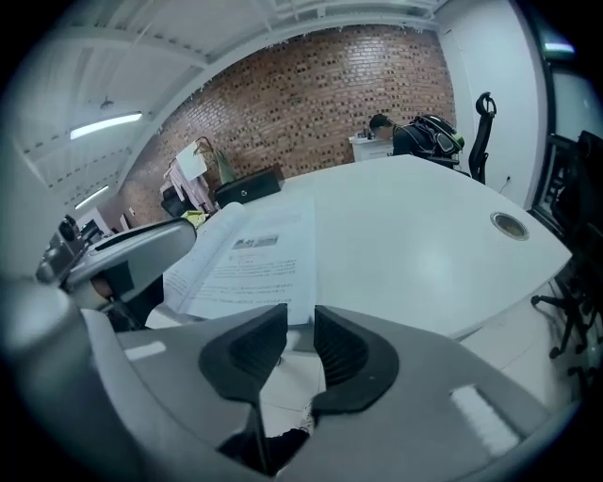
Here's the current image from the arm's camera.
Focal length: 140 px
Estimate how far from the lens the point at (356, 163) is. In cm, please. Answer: The depth is 49.4cm.
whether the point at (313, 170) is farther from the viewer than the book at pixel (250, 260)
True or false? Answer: true
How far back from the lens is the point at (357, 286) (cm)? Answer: Roughly 12.9cm from the viewpoint.
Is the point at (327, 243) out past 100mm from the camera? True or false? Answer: true
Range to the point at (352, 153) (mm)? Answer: Looks like 1802mm.
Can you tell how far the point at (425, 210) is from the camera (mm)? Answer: The point at (425, 210) sits about 179mm away.
